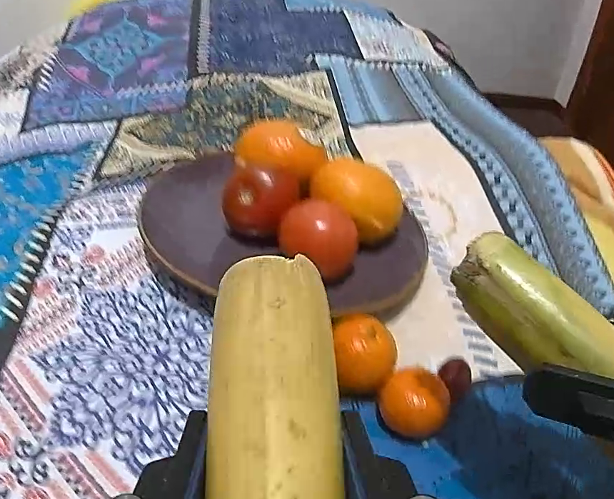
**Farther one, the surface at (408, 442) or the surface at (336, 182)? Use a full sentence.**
Between the surface at (408, 442) and the surface at (336, 182), the greater distance from the camera belongs to the surface at (336, 182).

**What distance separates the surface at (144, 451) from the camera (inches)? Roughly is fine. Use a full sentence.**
Judging by eye, the surface at (144, 451) is 6 in from the camera.

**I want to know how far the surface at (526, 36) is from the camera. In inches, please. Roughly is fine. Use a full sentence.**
The z-distance from the camera to the surface at (526, 36) is 67 in.

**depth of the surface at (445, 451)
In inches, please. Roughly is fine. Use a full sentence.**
The camera sees the surface at (445, 451) at a depth of 7 in.

